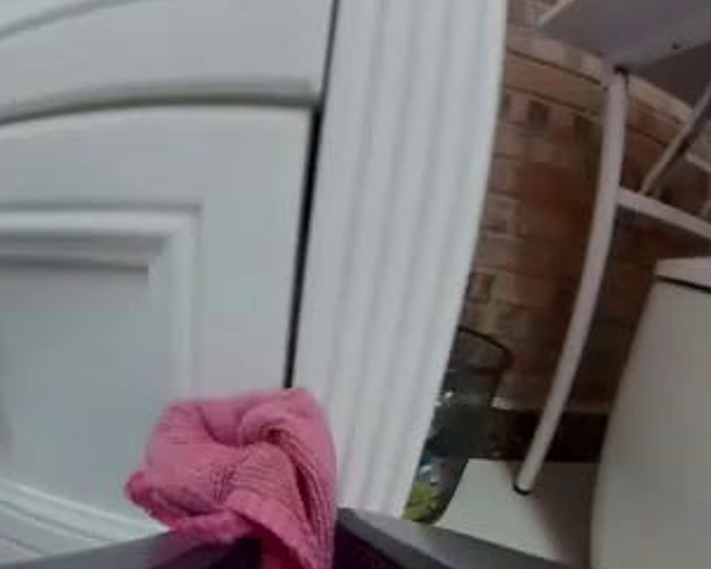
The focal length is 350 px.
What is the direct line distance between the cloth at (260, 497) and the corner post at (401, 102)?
4.7 in
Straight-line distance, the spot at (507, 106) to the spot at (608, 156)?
7.1 in
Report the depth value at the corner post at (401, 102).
4.2 in
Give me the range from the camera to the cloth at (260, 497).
3.1 in
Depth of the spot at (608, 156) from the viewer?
18.7 in
